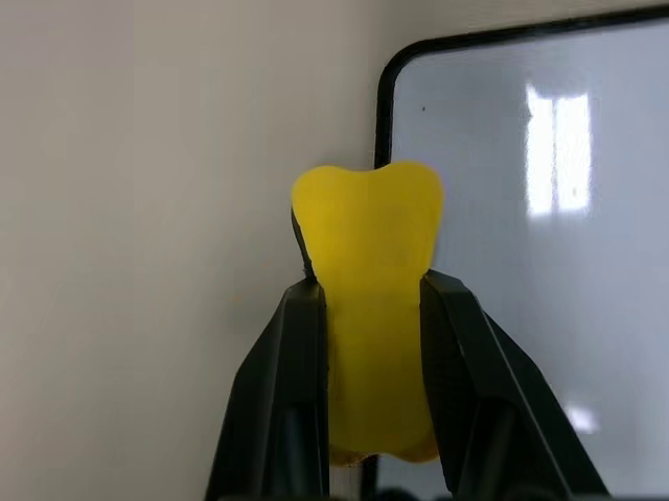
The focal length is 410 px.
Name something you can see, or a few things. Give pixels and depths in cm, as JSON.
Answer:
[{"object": "yellow eraser", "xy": [367, 261], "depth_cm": 9.3}]

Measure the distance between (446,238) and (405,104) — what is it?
40 millimetres

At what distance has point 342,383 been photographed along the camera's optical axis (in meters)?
0.090

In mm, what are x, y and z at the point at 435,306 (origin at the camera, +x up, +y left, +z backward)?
(-11, -21, -81)

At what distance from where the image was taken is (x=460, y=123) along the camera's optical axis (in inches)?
4.40

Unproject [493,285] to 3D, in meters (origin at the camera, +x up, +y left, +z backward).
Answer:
(-0.009, -0.043, -0.108)

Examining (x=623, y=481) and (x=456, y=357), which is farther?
(x=623, y=481)

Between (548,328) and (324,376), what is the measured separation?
0.065 meters

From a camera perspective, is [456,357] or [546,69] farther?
[546,69]

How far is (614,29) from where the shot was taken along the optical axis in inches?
4.06

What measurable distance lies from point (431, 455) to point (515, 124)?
0.278 ft

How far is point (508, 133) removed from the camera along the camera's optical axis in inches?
4.27

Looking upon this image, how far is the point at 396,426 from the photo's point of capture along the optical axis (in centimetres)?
8.9

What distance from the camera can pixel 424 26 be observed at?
0.115 m

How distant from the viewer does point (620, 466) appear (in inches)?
3.84

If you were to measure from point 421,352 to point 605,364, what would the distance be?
49mm

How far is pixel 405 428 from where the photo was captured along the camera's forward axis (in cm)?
8.9
